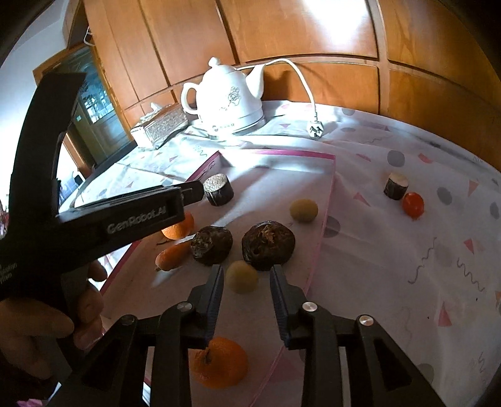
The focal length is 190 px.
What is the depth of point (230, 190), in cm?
24.6
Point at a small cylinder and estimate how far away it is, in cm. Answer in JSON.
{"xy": [396, 185], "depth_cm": 18.0}
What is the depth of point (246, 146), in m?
0.339
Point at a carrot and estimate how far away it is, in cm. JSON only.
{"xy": [172, 255], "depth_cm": 18.9}
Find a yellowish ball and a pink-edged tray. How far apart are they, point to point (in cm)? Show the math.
Yellowish ball: at (303, 210), depth ≈ 18.6 cm
Pink-edged tray: at (327, 200), depth ≈ 20.9 cm
Offset in the image plane ≈ 4.0 cm
Depth offset = 20.9 - 18.6 = 2.3 cm
Total distance = √(offset in the image plane² + depth offset²) = √(4.0² + 2.3²) = 4.6 cm
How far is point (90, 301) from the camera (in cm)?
8.2
